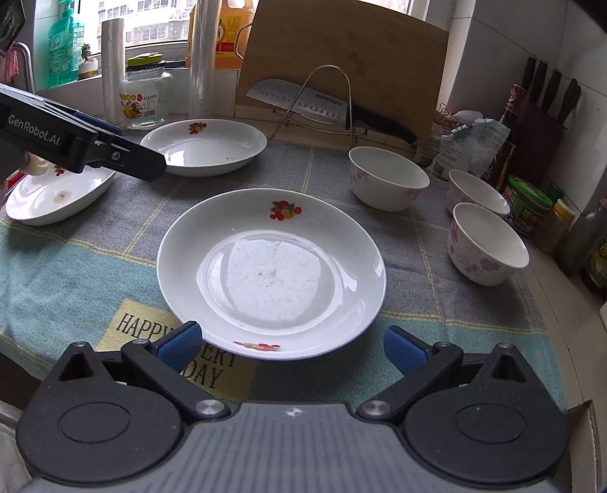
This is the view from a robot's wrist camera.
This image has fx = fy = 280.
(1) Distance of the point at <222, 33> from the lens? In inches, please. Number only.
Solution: 16
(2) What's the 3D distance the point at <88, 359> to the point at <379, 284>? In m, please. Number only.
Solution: 0.19
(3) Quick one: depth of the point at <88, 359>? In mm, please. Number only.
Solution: 66
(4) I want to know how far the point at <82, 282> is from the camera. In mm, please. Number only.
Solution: 201
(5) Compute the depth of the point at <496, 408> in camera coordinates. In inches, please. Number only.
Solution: 2
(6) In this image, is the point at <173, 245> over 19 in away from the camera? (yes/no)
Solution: No.
